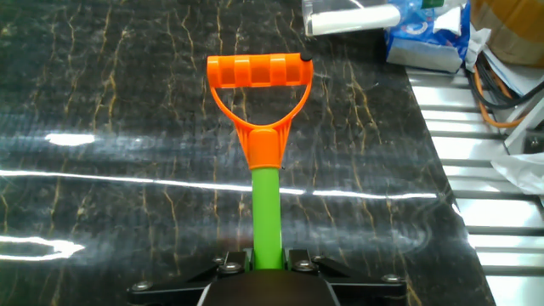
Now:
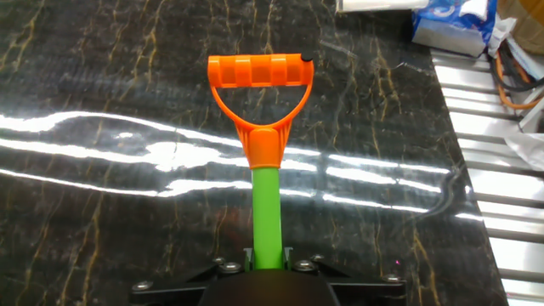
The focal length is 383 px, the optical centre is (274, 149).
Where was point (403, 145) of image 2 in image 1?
[386, 180]
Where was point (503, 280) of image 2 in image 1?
out of view
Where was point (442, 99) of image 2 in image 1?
[423, 122]
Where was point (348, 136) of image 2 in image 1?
[328, 174]
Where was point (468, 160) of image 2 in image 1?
[456, 189]
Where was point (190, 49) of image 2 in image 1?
[154, 92]
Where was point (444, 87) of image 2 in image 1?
[423, 110]
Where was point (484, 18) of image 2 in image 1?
[458, 32]
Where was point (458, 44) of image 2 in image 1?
[434, 62]
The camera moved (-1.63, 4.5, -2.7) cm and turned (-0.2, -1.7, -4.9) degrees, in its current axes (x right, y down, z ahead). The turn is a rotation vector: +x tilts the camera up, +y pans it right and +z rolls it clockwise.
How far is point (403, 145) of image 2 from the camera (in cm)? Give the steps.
Match in image 1: (386, 180)
Lens distortion: small
Without the rotation = (386, 180) rotated by (0.2, 1.7, 4.9) degrees = (395, 189)
Parallax in y = 189 - 145 = 44 px
Pixels from centre = 189 - 149 = 40 px
Depth = (focal length * move down - pixels from centre * move ahead) / parallax = (383 * 4.5 - 40 * (-2.7)) / 44 = (1723.5 - (-108)) / 44 = 1831.5 / 44 = 41.6 cm
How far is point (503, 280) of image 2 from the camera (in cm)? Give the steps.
Match in image 1: out of view, so can't triangulate
Depth ~ 34.9 cm
